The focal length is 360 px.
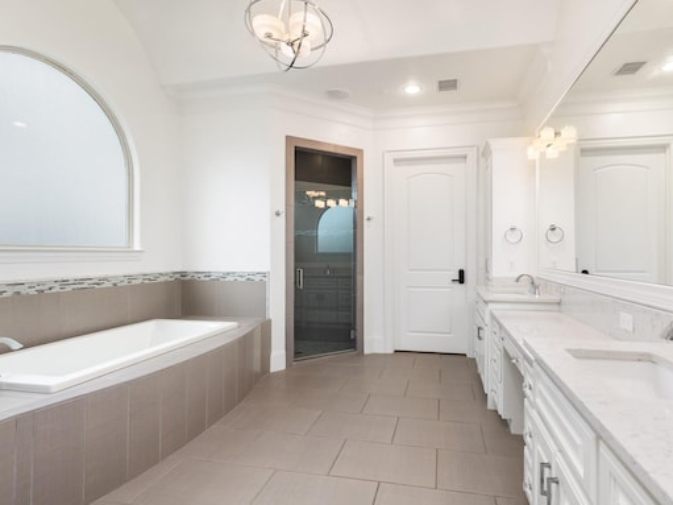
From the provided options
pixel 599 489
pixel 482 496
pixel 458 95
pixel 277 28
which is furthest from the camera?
pixel 458 95

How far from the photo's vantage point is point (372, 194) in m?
4.21

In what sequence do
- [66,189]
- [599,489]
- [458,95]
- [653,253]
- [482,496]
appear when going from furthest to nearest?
[458,95], [66,189], [482,496], [653,253], [599,489]

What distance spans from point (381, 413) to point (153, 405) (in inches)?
59.5

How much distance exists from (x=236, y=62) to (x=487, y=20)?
2256 mm

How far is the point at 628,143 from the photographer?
1.59 m

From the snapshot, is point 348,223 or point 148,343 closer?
point 148,343

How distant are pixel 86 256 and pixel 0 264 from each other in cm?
58

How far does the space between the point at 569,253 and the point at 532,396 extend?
4.81ft

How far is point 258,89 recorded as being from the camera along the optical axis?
3691 millimetres

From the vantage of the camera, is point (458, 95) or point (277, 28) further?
point (458, 95)

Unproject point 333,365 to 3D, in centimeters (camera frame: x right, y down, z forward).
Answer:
(-1, 120, 381)

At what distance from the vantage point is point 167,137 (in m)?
3.86

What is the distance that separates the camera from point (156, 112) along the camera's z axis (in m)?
3.71

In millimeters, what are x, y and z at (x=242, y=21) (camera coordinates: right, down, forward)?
(-802, -2028, 3195)

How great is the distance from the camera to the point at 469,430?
7.76 ft

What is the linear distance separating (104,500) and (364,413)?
1565mm

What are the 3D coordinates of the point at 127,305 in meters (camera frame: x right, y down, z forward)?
(-1.83, 0.46, 3.35)

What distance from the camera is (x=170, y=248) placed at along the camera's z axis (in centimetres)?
388

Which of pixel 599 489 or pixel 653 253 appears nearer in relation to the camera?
pixel 599 489

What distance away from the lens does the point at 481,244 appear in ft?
12.8

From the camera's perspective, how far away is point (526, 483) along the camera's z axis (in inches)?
61.6

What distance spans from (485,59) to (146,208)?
3.41 meters
